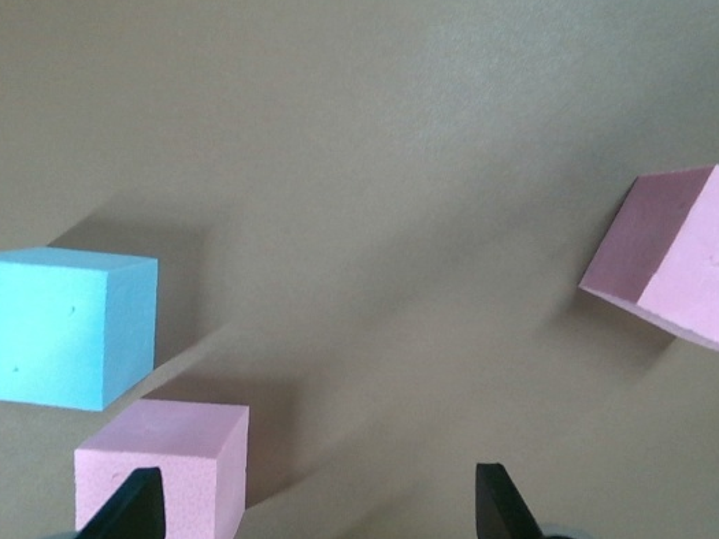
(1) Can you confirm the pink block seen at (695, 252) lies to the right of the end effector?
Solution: Yes
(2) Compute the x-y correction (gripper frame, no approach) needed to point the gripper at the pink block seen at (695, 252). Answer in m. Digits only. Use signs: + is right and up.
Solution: [0.148, 0.066]
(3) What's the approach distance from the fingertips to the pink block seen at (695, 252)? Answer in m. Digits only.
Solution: 0.054
